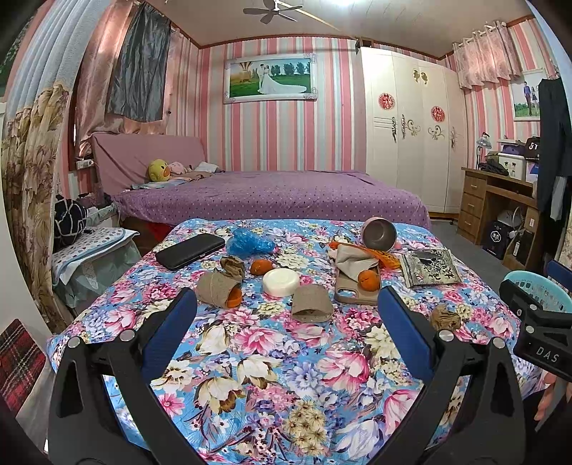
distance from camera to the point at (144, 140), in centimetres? approx. 171.3 centimetres
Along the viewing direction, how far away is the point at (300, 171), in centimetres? approx. 256.5 centimetres
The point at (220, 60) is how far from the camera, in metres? approx. 2.534 metres
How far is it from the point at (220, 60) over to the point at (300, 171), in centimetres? approx. 218.9 centimetres
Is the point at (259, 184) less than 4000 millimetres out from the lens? yes
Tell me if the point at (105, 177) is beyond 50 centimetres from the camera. yes
